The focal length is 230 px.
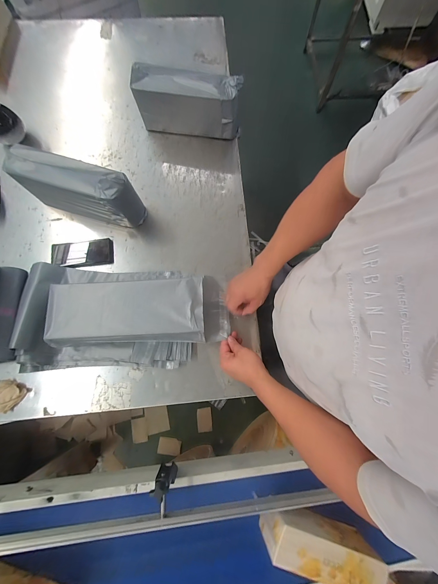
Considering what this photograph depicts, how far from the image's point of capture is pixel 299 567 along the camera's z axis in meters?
0.550

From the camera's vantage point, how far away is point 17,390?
1.984 ft

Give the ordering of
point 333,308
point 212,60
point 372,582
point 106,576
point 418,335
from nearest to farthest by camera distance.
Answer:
point 418,335, point 333,308, point 372,582, point 106,576, point 212,60

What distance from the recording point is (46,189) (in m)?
0.646

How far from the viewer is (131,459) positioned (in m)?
1.287

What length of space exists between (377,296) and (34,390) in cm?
79.5

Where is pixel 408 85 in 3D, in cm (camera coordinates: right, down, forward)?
(100.9, -109.0, 117.9)

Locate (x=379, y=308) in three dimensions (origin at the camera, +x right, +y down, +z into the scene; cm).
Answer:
(15.6, 1.7, 21.2)

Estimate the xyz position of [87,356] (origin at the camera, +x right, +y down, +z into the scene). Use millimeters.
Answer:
(-335, 168, 612)

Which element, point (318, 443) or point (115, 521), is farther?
point (115, 521)

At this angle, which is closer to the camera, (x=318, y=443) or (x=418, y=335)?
(x=418, y=335)

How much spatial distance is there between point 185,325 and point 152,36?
3.821 feet

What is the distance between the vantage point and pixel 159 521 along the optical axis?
0.584 m

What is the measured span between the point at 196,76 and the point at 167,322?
698 mm

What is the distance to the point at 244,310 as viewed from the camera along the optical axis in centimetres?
57.3

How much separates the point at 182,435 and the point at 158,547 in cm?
65.6

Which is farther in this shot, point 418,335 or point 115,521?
point 115,521

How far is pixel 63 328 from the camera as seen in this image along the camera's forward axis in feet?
1.783

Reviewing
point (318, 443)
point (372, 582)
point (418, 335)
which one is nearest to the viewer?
point (418, 335)

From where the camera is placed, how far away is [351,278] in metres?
0.243

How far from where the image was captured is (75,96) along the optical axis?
87.7 centimetres

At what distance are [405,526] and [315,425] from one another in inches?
6.12

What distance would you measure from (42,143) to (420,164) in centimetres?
110.6
